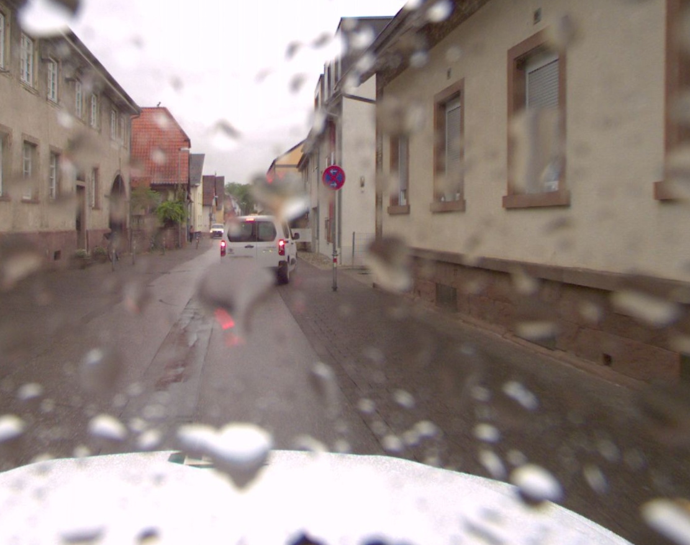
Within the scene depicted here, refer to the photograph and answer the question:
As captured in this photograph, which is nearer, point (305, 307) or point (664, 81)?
point (664, 81)

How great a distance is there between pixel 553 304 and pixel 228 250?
9.41 metres

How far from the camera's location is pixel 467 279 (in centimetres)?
980

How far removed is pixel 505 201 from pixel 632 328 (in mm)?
2728

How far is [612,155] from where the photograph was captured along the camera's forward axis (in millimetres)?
6516

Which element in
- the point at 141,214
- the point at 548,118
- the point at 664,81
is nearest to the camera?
the point at 664,81

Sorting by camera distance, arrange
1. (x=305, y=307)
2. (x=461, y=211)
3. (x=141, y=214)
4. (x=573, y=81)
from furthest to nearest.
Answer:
(x=141, y=214), (x=305, y=307), (x=461, y=211), (x=573, y=81)

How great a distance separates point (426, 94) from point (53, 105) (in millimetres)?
11062

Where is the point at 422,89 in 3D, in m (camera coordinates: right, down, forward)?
(1.34, -3.44, 11.78)

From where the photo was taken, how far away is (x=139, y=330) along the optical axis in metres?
8.35

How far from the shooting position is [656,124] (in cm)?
596

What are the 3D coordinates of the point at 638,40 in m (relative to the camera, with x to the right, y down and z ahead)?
(2.57, -2.11, 6.09)

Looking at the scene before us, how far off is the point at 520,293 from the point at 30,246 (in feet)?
38.4

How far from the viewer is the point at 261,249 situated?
1529cm

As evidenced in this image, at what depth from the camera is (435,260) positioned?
1117 centimetres

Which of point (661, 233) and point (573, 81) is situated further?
point (573, 81)

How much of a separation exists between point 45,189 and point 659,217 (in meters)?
14.5

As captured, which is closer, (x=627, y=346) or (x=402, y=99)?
(x=627, y=346)

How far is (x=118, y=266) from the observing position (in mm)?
19339

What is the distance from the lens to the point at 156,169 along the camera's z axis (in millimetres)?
38242

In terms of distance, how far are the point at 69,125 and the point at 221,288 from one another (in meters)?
7.95

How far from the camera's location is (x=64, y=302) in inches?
413

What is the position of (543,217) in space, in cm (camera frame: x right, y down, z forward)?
(220, -67, 777)
